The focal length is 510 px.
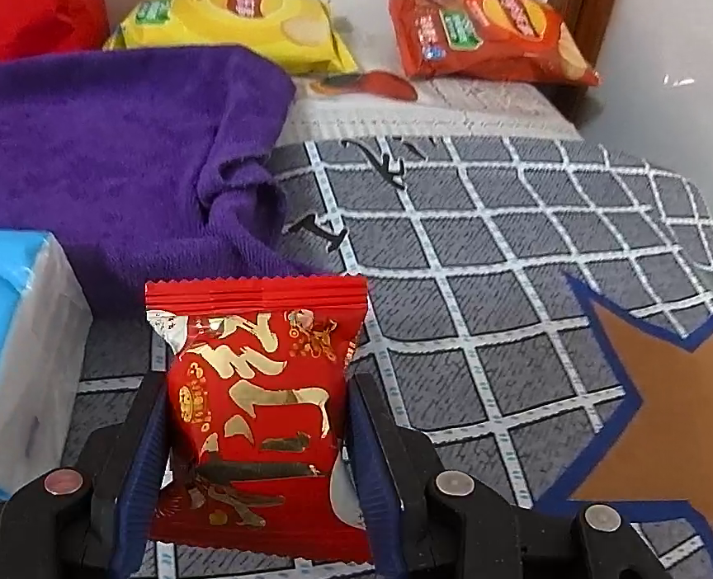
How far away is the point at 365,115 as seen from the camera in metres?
0.33

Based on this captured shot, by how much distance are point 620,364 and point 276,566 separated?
0.555 ft

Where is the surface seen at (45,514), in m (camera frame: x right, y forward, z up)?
(-0.046, 0.062, -0.036)

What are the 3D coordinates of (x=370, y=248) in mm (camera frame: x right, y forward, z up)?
(7, 233, 18)

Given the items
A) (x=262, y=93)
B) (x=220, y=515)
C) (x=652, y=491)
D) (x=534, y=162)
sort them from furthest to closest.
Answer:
1. (x=534, y=162)
2. (x=262, y=93)
3. (x=652, y=491)
4. (x=220, y=515)

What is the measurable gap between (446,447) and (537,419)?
4.0 centimetres

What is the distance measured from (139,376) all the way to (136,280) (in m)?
0.04

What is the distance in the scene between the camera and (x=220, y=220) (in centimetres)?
18.0

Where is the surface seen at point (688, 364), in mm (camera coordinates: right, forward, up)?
(169, 215, -39)

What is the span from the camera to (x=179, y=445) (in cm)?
9.9

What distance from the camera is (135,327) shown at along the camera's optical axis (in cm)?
19.0

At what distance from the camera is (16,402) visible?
11.7 centimetres

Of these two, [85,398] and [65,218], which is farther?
[65,218]

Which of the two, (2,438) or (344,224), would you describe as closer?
(2,438)

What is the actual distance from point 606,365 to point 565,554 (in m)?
0.16

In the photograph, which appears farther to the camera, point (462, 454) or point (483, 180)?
point (483, 180)

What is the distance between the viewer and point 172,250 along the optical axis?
0.17 m

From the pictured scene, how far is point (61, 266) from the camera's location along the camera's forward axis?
0.15 meters

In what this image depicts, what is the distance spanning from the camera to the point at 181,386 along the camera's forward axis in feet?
0.33

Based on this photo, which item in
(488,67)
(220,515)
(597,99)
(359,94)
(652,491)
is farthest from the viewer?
(597,99)

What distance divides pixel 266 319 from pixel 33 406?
0.275 feet

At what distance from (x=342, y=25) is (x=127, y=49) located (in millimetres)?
226

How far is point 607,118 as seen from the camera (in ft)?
1.57
